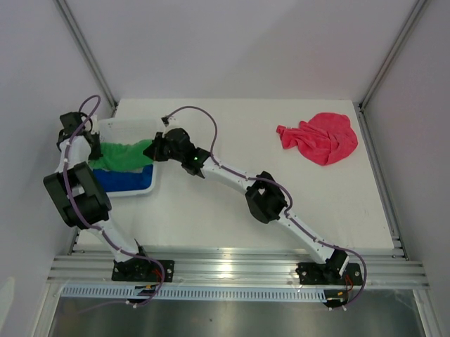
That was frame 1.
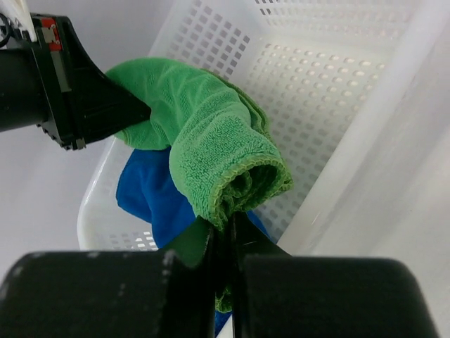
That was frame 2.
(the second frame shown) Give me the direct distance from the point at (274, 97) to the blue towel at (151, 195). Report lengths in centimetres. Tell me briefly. The straight-line distance between the point at (274, 97) and the blue towel at (151, 195) is 17.1cm.
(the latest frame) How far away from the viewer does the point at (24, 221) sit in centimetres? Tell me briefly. The point at (24, 221) appears at a camera distance of 37.7cm.
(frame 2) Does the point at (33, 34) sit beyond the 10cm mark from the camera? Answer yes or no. Yes.
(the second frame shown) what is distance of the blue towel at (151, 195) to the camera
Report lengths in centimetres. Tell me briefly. The blue towel at (151, 195) appears at a camera distance of 29.4cm.
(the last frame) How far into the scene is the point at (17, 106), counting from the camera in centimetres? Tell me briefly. The point at (17, 106) has a depth from the camera of 19.2cm.
